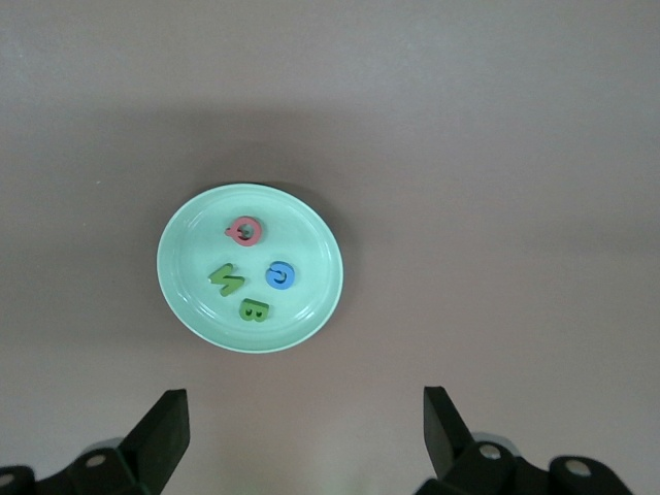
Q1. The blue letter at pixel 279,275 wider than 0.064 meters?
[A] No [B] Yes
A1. [A]

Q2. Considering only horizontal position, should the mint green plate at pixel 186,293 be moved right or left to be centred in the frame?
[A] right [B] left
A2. [A]

